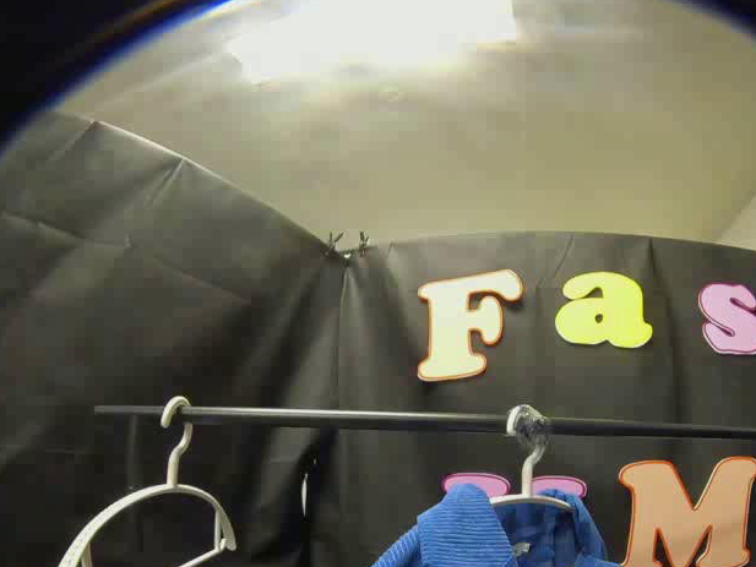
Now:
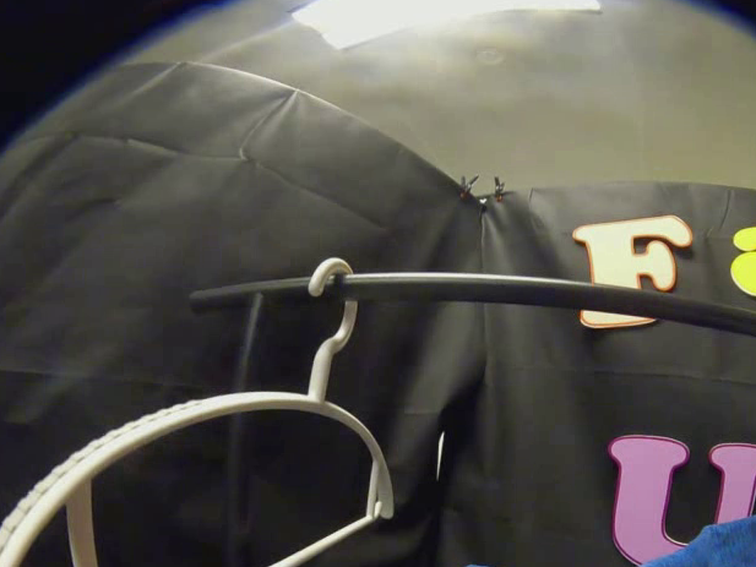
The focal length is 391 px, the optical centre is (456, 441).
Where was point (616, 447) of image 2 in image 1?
[449, 484]
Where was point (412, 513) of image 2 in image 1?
[282, 545]
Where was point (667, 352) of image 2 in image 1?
[489, 401]
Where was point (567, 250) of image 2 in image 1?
[412, 307]
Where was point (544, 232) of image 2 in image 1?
[395, 289]
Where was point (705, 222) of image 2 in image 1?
[540, 272]
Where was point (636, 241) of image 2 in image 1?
[471, 297]
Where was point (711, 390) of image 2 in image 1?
hidden
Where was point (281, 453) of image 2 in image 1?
[168, 503]
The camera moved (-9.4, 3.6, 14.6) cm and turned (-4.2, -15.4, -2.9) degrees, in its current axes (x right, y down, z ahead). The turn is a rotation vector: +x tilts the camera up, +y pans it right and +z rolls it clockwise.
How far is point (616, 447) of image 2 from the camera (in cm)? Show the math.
Same point in image 1: (449, 484)
Lens distortion: too large to triangulate
Estimated depth: about 68.0 cm
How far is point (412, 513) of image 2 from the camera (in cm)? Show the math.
Same point in image 1: (282, 545)
Lens distortion: too large to triangulate
Estimated depth: about 74.7 cm
